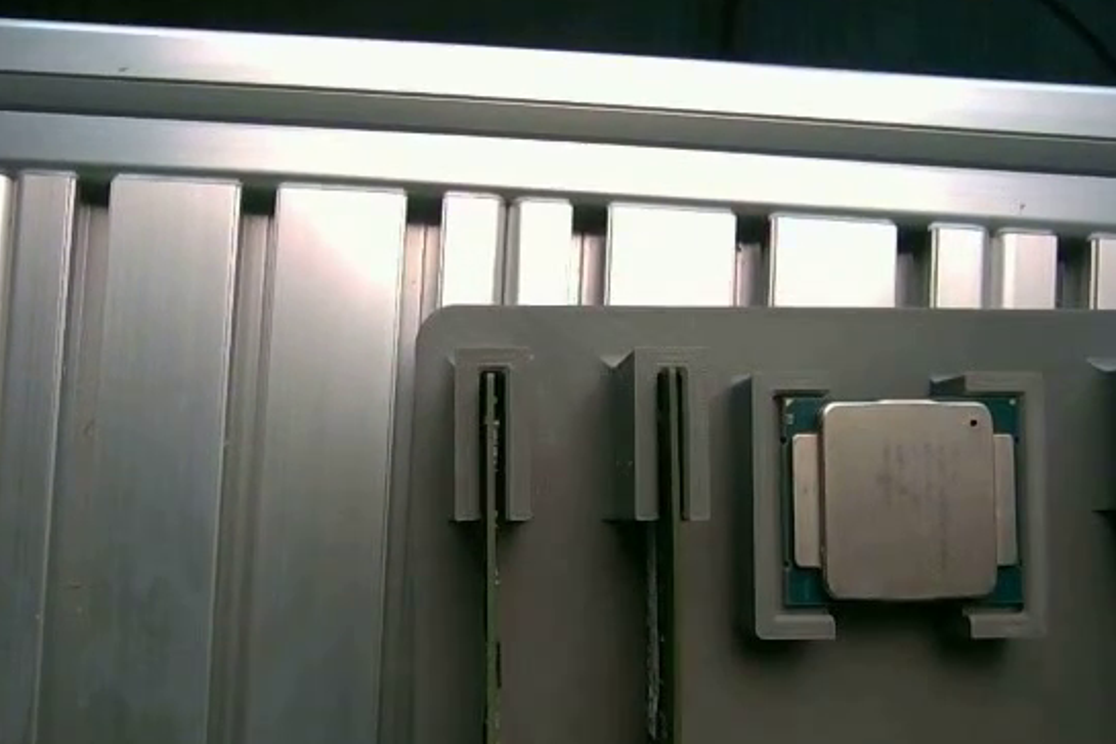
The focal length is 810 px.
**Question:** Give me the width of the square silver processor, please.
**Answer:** 3.8 cm

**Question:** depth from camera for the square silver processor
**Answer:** 17.1 cm

